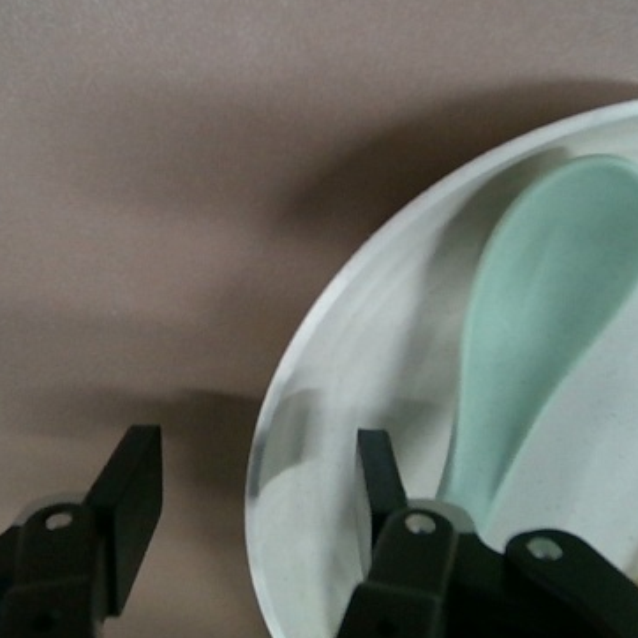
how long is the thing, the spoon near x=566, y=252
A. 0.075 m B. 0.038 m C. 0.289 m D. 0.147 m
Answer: A.
